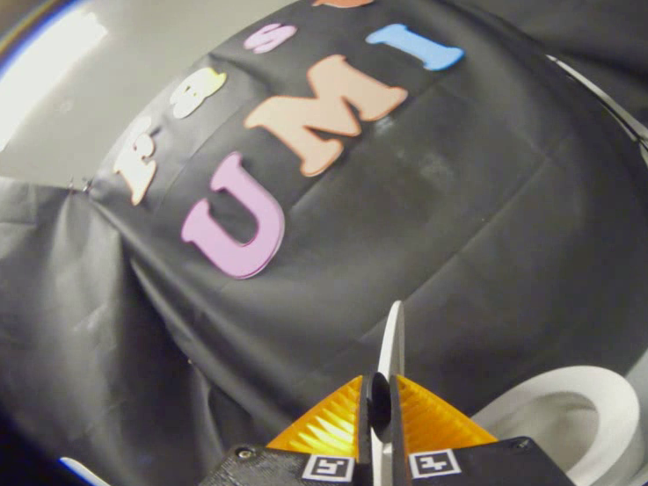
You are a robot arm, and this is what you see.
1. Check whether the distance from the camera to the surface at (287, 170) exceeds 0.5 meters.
Yes.
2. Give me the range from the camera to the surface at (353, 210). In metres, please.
Looks like 0.641 meters.
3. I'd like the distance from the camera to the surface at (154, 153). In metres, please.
That's 0.934 meters.
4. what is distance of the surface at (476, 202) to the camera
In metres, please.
I'd say 0.540 meters.
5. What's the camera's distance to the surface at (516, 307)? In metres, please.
Around 0.493 meters.
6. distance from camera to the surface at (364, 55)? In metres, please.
About 0.644 meters.
